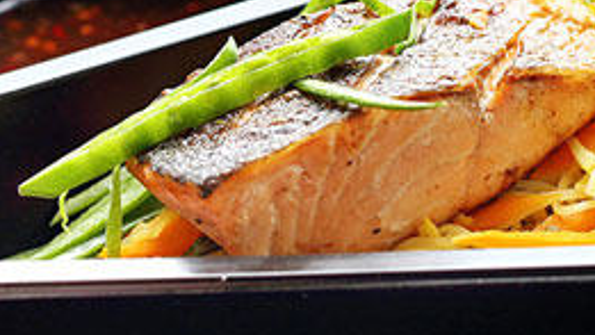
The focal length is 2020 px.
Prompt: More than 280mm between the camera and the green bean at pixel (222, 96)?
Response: Yes

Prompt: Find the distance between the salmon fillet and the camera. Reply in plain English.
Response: From the lens, the salmon fillet is about 376mm away.

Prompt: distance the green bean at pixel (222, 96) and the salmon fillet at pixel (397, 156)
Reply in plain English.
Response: The Euclidean distance from the green bean at pixel (222, 96) to the salmon fillet at pixel (397, 156) measures 34mm.

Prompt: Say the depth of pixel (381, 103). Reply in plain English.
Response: The camera sees pixel (381, 103) at a depth of 368mm.

